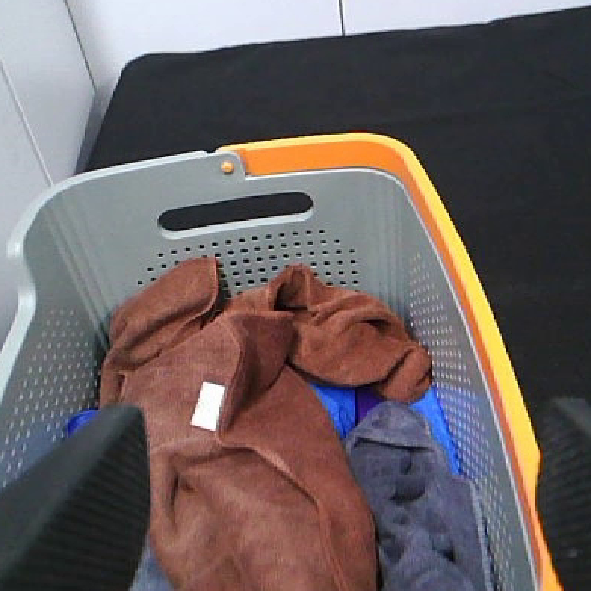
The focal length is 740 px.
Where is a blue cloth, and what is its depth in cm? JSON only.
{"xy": [336, 408], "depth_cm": 50.5}
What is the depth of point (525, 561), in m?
0.30
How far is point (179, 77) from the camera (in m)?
1.09
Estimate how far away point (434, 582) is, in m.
0.36
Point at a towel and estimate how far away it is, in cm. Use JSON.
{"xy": [254, 475], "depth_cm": 41.4}
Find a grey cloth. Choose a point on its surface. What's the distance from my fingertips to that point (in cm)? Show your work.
Where the fingertips would meet: at (339, 456), depth ≈ 12.1 cm
Grey cloth: at (428, 535), depth ≈ 39.2 cm
Forward = object depth - fingertip depth = 39.2 - 12.1 = 27.1 cm
Right of the fingertips ≈ 4.6 cm
Down from the fingertips ≈ 11.2 cm
Straight-line distance = √(forward² + right² + down²) = √(27.1² + 4.6² + 11.2²) = 29.7 cm
